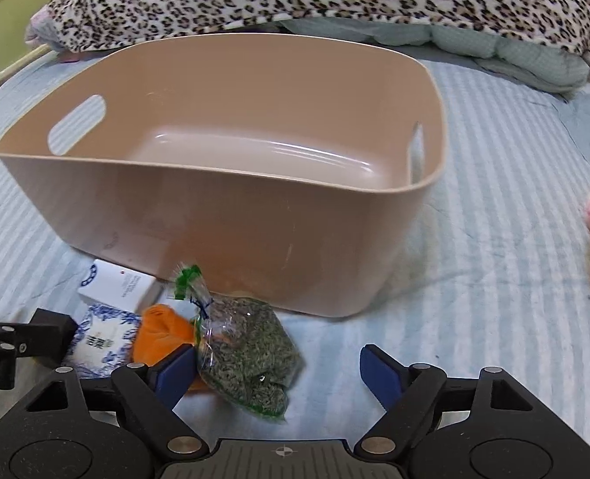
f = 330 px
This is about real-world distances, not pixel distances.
Distance between pixel [543, 309] and pixel [205, 357] please
No need to be exact. Reply in plain English. distance from pixel [543, 309] to pixel [205, 357] is roughly 24 cm
Camera distance of pixel [42, 234]? No need to be exact. Reply in plain English. Measured from the camera, pixel [42, 234] is 25 cm away.
Roughly how much farther back than pixel [173, 259] is pixel [394, 173]? No need to be exact. Reply in plain English. With pixel [173, 259] set to zero depth, pixel [394, 173] sits at 9 cm.
Which one is farther, camera-wise: pixel [205, 357] or pixel [41, 126]? Reply in plain English. Between pixel [205, 357] and pixel [41, 126], the one lying at greater depth is pixel [41, 126].
Distance of pixel [42, 234] relative to pixel [361, 221]? No need to be exact. Reply in plain English. Taking depth into account, pixel [361, 221] and pixel [42, 234] are 30 cm apart.
